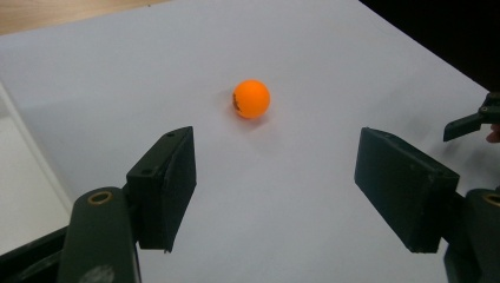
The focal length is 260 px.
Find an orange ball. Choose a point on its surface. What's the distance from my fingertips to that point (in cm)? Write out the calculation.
Where the fingertips would meet: at (272, 146), depth: about 11.2 cm
Orange ball: at (250, 94), depth: about 25.9 cm
Forward = object depth - fingertip depth = 25.9 - 11.2 = 14.7 cm
Right of the fingertips: about -0.9 cm
Down from the fingertips: about -4.9 cm
Distance = sqrt(forward^2 + right^2 + down^2) = sqrt(14.7^2 + (-0.9)^2 + (-4.9)^2) = 15.5 cm
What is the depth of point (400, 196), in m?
0.080
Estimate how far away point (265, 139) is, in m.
0.274
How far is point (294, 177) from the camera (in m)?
0.257
